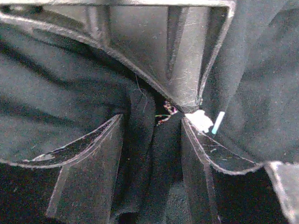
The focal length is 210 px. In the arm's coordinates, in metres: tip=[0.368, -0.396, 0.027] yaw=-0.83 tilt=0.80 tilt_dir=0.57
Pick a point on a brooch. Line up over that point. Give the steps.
Brooch: at (201, 120)
Going straight down, the gripper lands at: (150, 120)
Error right in the picture ~ 0.036 m
Error up in the picture ~ -0.001 m
Picture right, in the arm's axes = (cos(yaw), sin(yaw)) = (cos(-0.83), sin(-0.83)) = (0.675, -0.738)
Picture up, in the arm's axes = (-sin(yaw), cos(yaw)) = (0.738, 0.675)
Move = error right * picture right + error up * picture up = 0.036 * (0.675, -0.738) + (-0.001) * (0.738, 0.675) = (0.024, -0.027) m
Goal = tip + move = (0.368, -0.396) + (0.024, -0.027) = (0.392, -0.423) m
Length of the move = sqrt(0.024**2 + (-0.027)**2) = 0.036 m
Lined up to begin with (within 0.02 m)? 0.036 >= 0.02, so no
